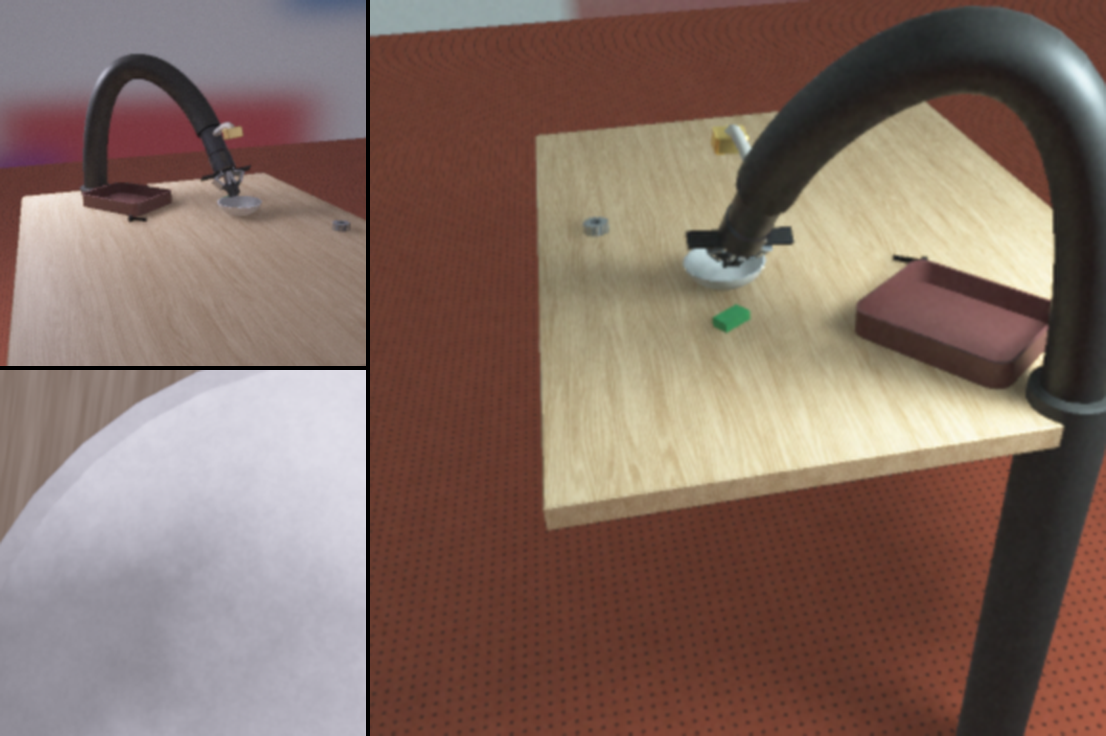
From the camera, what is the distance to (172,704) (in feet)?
0.575

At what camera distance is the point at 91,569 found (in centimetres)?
16.8

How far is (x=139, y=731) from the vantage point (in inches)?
6.82

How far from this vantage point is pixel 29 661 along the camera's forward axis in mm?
165
